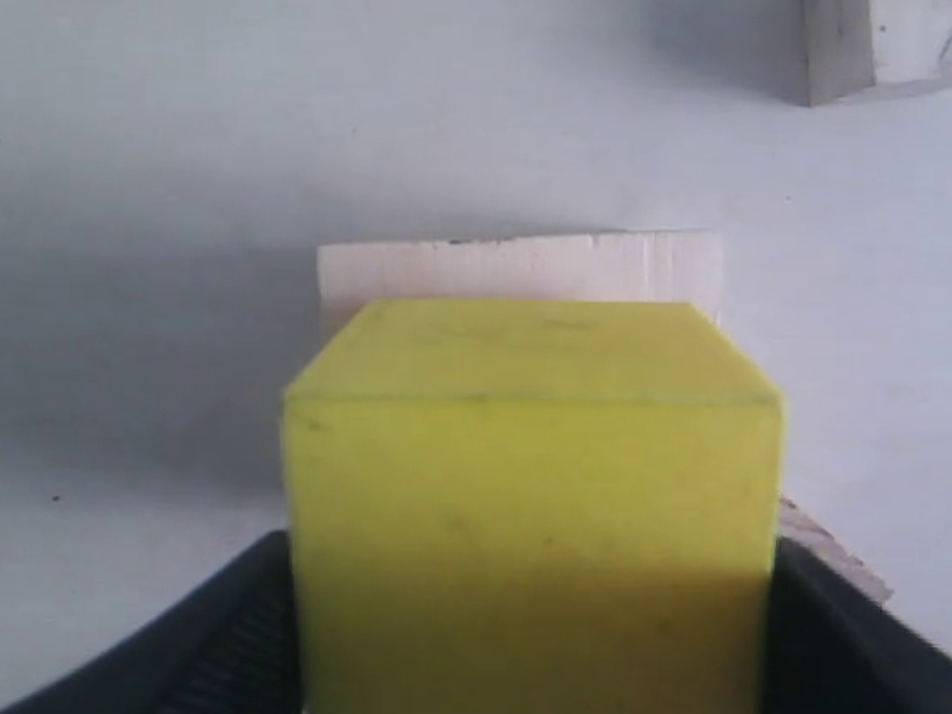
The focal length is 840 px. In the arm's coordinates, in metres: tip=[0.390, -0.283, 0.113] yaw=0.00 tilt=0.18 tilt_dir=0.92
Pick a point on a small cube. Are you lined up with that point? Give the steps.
Small cube: pixel (532, 485)
Going straight down, the gripper lands at: (543, 596)
Offset right in the picture ≈ -0.004 m
Offset up in the picture ≈ 0.024 m
Picture right, in the arm's axes = (cos(yaw), sin(yaw)) = (cos(0.00), sin(0.00)) = (1.000, 0.000)
Picture up, in the arm's axes = (-sin(yaw), cos(yaw)) = (0.000, 1.000)
Move = offset right × picture right + offset up × picture up = -0.004 × (1.000, 0.000) + 0.024 × (0.000, 1.000) = (-0.004, 0.024) m
Goal = tip + move = (0.390, -0.283) + (-0.004, 0.024) = (0.386, -0.259) m
Length of the move = √((-0.004)² + 0.024²) = 0.024 m
Lined up (within 0.02 m)? 0.024 ≥ 0.02, so no
